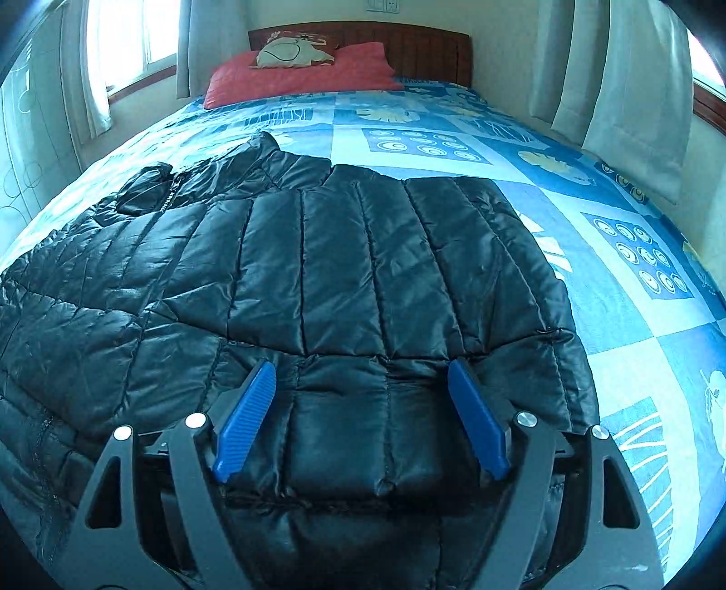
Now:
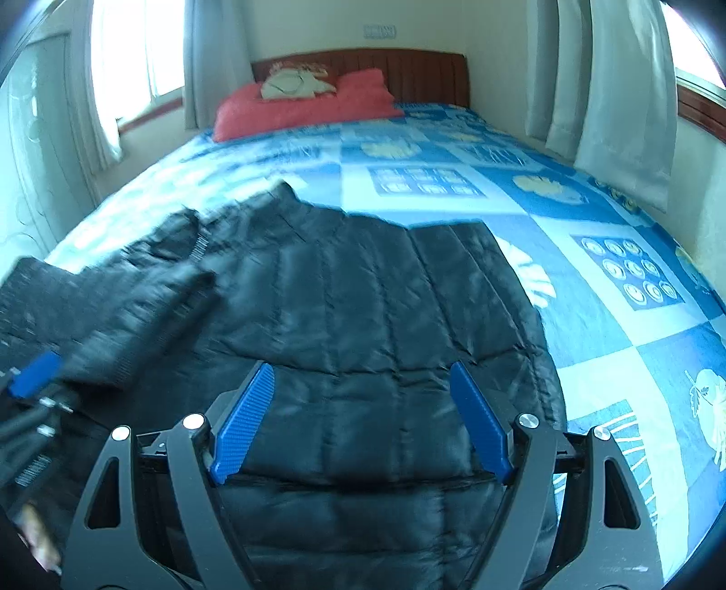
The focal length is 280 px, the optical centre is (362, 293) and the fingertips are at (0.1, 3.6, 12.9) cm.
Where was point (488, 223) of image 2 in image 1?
[497, 183]
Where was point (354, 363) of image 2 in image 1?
[330, 341]
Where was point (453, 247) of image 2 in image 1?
[458, 203]
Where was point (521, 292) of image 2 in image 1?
[542, 260]
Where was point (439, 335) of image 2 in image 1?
[441, 309]
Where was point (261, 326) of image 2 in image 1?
[219, 288]
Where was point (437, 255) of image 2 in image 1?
[439, 212]
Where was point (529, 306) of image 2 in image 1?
[552, 276]
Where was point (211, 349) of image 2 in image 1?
[154, 312]
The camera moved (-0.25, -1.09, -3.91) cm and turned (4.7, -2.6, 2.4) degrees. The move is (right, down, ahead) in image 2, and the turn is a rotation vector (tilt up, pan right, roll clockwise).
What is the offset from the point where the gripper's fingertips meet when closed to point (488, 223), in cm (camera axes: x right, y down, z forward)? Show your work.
Match in image 1: (497, 183)
Lens distortion: too large to triangulate
Depth by eye ~ 29.6 cm
Right of the camera ~ 14.7 cm
Down from the camera ~ -8.1 cm
Offset = (right, down, depth) - fingertips = (14.7, -8.1, 29.6) - (0.1, 3.6, 12.9) = (14.6, -11.7, 16.7) cm
Would the fingertips close on that exact spot? no
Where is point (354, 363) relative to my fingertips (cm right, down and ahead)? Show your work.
Match in image 1: (330, 341)
Lens distortion: small
Corrected for the turn = (330, 341) rotated by (-4.7, 2.6, -2.4) degrees = (345, 366)
Shift in x = 345 - 354 = -9 px, too small to triangulate
Depth by eye ~ 14.6 cm
Right of the camera = (x - centre x) * depth / focal length = (354 - 362) * 14.6 / 280 = -0.4 cm
Down from the camera = (y - centre y) * depth / focal length = (363 - 293) * 14.6 / 280 = 3.6 cm
Offset = (right, down, depth) - fingertips = (-0.4, 3.6, 14.6) - (0.1, 3.6, 12.9) = (-0.5, 0.0, 1.7) cm
Would the fingertips close on that exact spot? no
